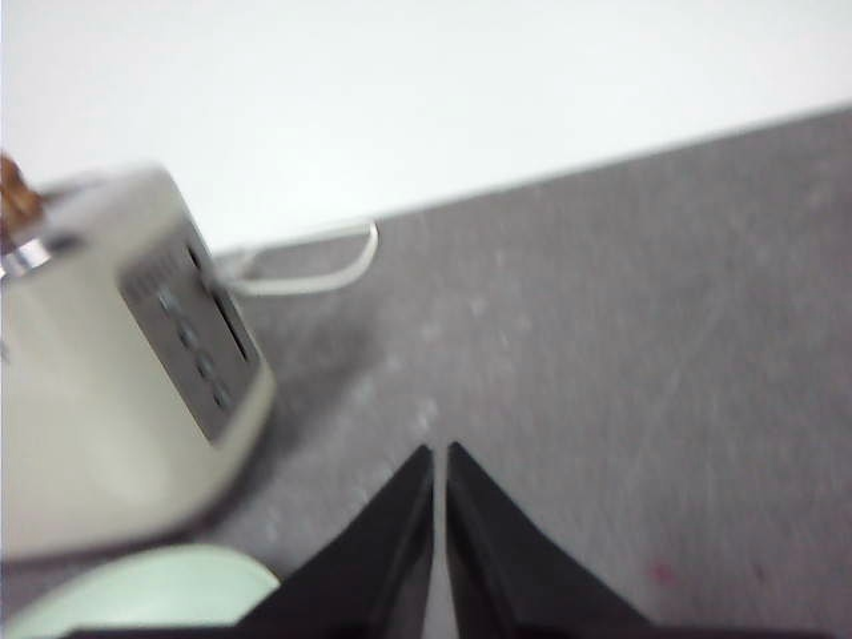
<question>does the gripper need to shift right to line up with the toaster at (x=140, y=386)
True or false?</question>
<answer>false</answer>
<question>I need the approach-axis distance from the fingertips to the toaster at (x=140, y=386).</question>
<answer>Roughly 169mm ahead of the tips.</answer>
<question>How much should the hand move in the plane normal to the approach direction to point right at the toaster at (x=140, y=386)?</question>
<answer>It's 151mm left and 72mm down in the gripper's frame.</answer>
